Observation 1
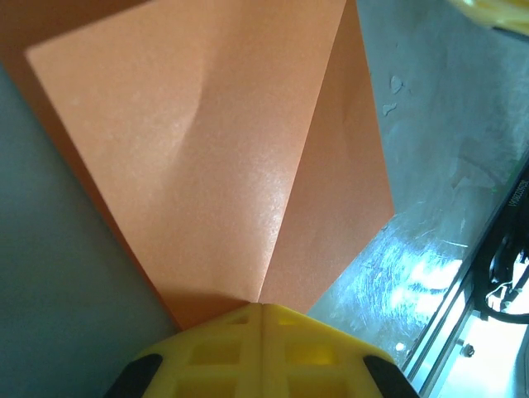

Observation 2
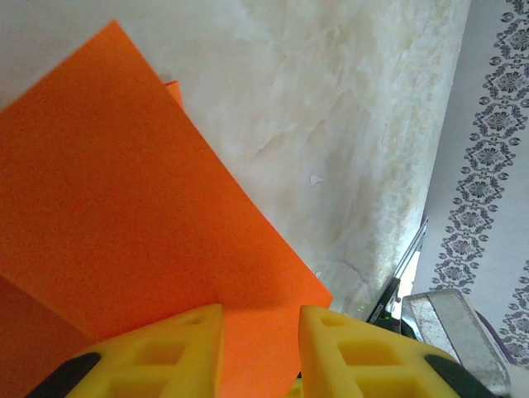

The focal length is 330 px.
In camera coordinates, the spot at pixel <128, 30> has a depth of 0.073 m.
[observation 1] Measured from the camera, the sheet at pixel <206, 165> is 0.075 m away.
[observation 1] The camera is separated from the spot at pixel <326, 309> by 0.120 m.
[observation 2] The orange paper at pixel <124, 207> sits 0.070 m from the camera.
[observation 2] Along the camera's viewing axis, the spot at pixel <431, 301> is 0.137 m out.
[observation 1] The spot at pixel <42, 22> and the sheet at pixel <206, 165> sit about 0.038 m from each other.
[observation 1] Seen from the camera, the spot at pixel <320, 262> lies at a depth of 0.111 m.
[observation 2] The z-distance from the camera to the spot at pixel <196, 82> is 0.092 m.
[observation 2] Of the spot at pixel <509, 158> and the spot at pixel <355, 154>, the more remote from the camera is the spot at pixel <509, 158>.
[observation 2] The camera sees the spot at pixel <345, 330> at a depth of 0.074 m.
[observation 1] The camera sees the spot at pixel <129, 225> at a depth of 0.065 m.
